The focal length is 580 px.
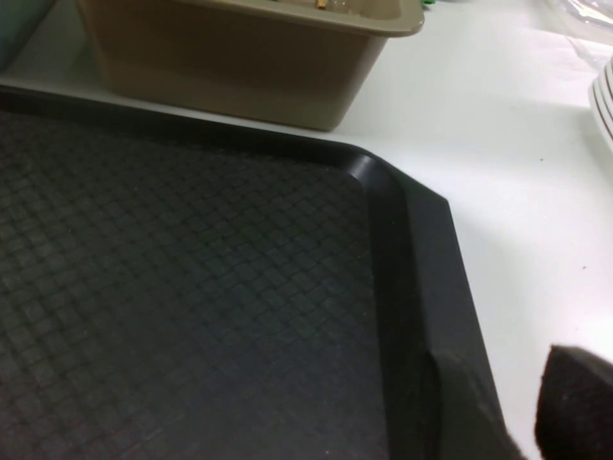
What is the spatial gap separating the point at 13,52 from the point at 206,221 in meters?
0.207

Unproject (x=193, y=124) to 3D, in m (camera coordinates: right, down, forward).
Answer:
(-0.072, -0.067, 0.369)

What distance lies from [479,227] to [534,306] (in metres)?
0.064

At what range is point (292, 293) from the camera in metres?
0.289

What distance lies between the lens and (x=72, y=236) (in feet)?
0.945

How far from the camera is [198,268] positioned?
28.9 centimetres

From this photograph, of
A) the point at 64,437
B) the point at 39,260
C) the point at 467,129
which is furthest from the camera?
the point at 467,129

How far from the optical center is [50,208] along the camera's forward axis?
0.300m

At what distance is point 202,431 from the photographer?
0.225 metres

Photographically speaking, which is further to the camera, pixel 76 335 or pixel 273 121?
pixel 273 121

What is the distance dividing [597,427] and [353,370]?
0.177 m

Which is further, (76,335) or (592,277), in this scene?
(592,277)

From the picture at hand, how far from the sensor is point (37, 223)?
0.290 metres

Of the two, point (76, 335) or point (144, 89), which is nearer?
point (76, 335)

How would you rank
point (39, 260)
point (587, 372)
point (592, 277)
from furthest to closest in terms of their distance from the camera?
point (592, 277) > point (39, 260) > point (587, 372)

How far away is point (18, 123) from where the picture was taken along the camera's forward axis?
0.347 meters

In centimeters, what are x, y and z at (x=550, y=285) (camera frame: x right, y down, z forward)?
(14.0, 3.2, 33.7)

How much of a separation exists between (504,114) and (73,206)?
35.4 cm

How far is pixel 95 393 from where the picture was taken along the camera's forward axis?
22.8cm

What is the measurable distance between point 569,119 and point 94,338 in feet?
1.418

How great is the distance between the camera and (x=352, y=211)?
348 millimetres

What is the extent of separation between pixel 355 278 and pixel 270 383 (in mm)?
83

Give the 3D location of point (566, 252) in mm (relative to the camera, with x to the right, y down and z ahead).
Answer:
(161, 14, 365)
